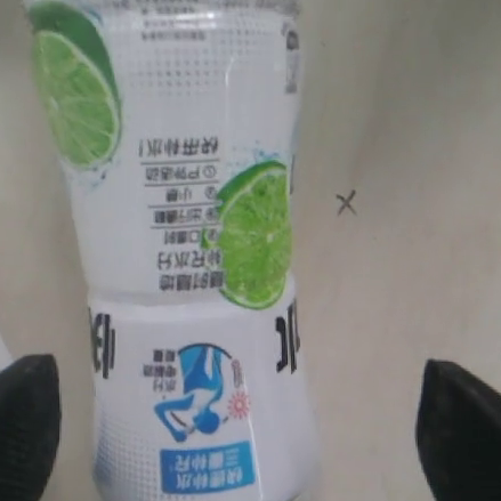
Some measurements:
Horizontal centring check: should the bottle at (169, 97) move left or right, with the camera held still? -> Right
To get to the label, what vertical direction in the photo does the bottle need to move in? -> Down
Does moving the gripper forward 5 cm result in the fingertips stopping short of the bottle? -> No
